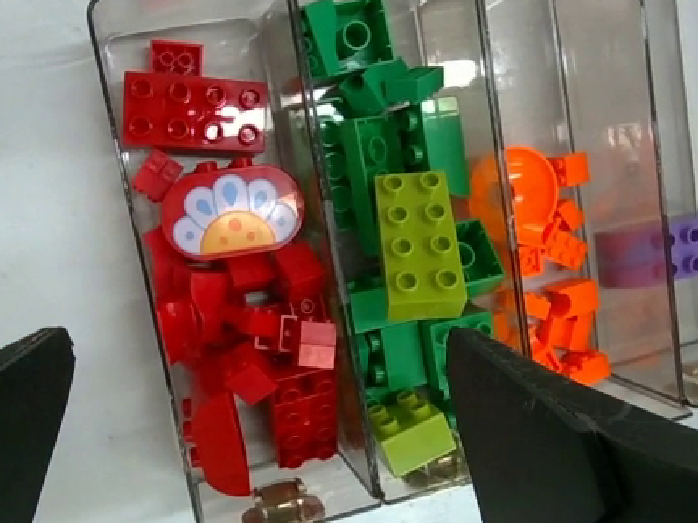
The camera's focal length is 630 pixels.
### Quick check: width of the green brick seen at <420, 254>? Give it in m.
0.032m.

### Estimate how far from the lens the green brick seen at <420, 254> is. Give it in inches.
10.5in.

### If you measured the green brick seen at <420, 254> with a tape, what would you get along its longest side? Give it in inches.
2.6in.

